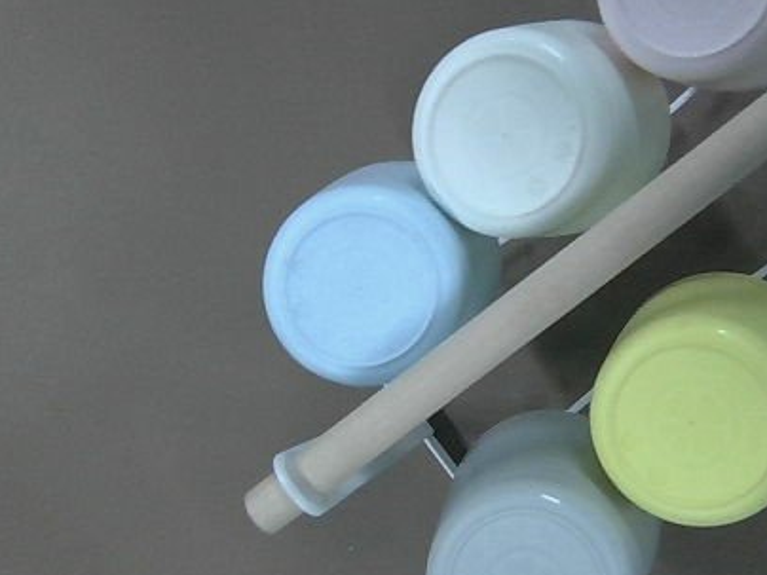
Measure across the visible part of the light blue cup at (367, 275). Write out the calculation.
Actual span ≈ 5.8 cm
Edge pixels: (284, 343), (443, 214)
Apparent span = sqrt((443 - 284)^2 + (343 - 214)^2) = 205 px
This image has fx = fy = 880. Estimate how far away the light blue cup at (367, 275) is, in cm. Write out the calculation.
Distance = focal length * actual span / apparent span = 880 * 5.8 / 205 = 24.9 cm
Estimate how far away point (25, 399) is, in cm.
43.2
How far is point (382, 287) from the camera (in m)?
0.246
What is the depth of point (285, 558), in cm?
41.2
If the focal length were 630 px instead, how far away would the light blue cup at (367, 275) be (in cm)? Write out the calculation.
Distance = focal length * actual span / apparent span = 630 * 5.8 / 205 = 17.8 cm
